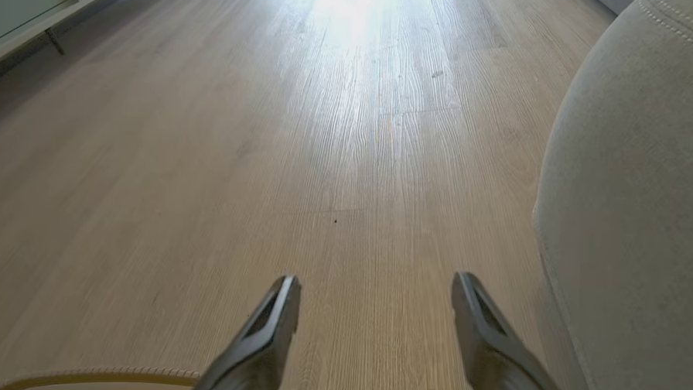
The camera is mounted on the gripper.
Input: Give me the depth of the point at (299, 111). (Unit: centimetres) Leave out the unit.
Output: 93.6
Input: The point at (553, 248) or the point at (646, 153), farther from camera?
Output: point at (553, 248)
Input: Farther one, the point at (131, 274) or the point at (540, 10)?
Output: point at (540, 10)
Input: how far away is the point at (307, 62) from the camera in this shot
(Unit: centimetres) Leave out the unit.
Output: 115.1
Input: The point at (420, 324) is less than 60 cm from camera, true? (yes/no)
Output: yes
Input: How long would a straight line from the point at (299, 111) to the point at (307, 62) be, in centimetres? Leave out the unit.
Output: 28.5
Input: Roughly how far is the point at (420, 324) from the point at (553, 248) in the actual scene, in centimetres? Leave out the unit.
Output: 19.5
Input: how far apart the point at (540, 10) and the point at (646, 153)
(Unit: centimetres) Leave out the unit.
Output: 116.8
